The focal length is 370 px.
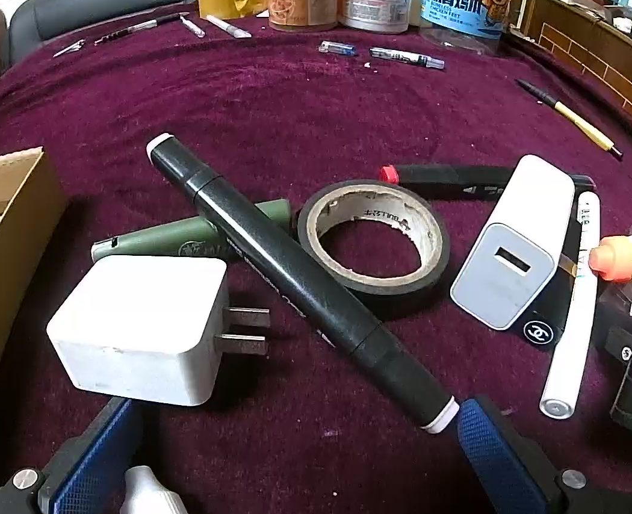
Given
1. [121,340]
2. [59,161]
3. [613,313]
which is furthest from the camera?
[59,161]

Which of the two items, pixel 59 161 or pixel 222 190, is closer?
pixel 222 190

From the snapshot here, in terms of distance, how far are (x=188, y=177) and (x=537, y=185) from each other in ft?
0.41

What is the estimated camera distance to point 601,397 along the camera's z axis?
0.358ft

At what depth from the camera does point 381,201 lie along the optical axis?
15.3 centimetres

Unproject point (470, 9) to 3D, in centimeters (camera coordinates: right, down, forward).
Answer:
(16.5, -26.6, 30.2)

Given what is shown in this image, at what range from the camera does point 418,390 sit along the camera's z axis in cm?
9.9

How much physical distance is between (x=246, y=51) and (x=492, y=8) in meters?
0.26

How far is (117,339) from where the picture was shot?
0.08 meters

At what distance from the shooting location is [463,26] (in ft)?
1.05

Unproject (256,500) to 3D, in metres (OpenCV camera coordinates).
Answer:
(-0.016, 0.069, 0.088)

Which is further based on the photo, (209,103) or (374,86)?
(374,86)

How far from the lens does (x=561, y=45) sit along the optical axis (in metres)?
0.86

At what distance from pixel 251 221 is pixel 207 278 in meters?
0.02

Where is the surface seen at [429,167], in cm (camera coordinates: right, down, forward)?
(5.5, -4.4, 17.1)

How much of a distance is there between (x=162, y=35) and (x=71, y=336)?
1.419 feet

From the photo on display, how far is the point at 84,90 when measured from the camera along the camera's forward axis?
27.1 centimetres

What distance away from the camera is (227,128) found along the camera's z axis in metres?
0.21

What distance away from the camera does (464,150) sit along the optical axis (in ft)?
0.68

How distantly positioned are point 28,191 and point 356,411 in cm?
16.2

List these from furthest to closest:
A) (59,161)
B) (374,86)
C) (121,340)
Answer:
(374,86) → (59,161) → (121,340)

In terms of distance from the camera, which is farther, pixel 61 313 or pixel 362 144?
pixel 362 144

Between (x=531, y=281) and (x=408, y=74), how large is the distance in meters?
0.24
